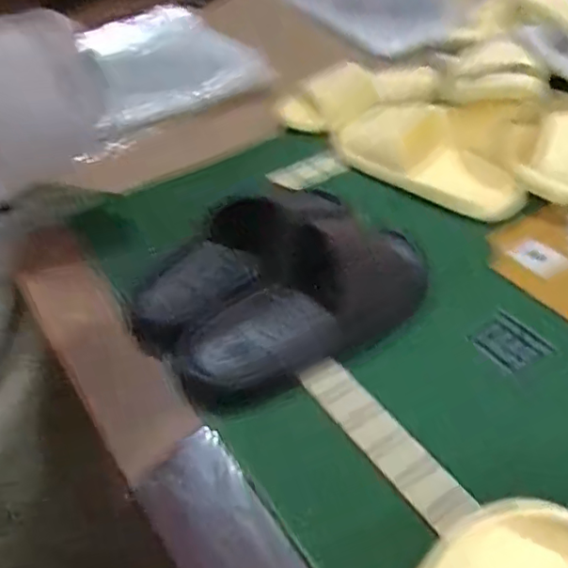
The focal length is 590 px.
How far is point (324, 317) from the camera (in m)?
0.508
